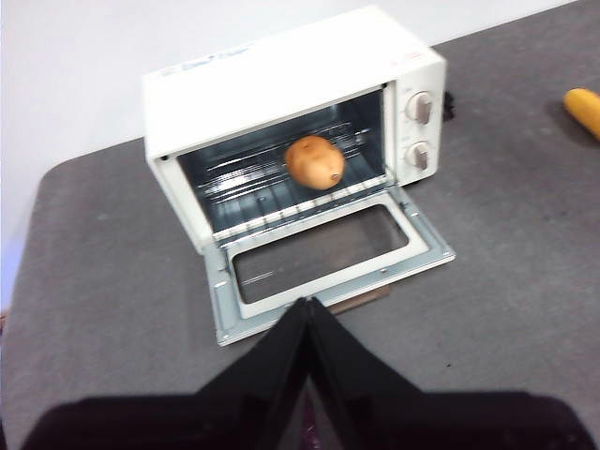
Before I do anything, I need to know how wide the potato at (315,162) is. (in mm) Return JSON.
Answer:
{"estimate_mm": 78}
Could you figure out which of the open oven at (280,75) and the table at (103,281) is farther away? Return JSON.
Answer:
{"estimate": "table"}
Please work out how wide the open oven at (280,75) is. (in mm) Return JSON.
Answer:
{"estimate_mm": 361}
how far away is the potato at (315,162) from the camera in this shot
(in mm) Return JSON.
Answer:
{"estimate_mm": 536}
